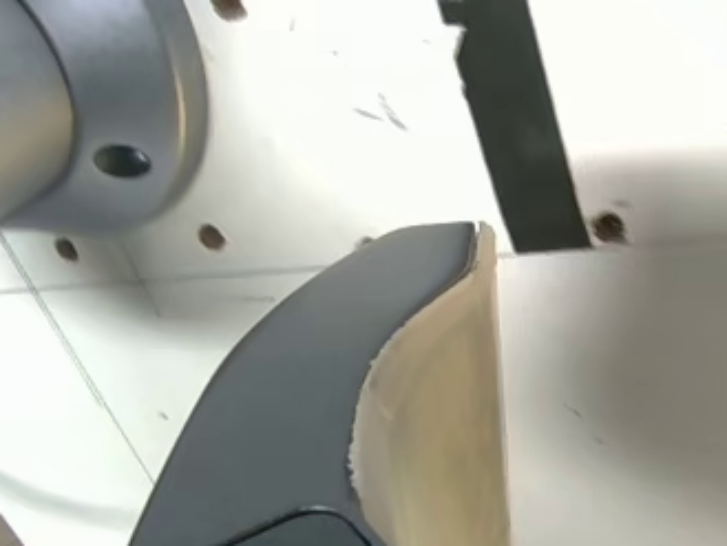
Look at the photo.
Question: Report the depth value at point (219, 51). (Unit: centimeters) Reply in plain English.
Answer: Measured from the camera, point (219, 51) is 22.1 centimeters away.

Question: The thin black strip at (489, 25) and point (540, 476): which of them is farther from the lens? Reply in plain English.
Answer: Comparing point (540, 476) and the thin black strip at (489, 25), the more distant object is point (540, 476).

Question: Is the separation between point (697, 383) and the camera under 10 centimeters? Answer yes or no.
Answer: no

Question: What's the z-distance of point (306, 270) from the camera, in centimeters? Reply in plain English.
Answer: Point (306, 270) appears at a camera distance of 24.7 centimeters.

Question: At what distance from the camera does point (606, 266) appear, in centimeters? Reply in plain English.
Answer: Point (606, 266) has a depth from the camera of 20.3 centimeters.

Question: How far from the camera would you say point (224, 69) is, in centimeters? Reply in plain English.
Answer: Point (224, 69) is at a depth of 22.3 centimeters.

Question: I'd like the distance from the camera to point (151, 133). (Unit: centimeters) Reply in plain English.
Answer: In this image, the depth of point (151, 133) is roughly 22.7 centimeters.

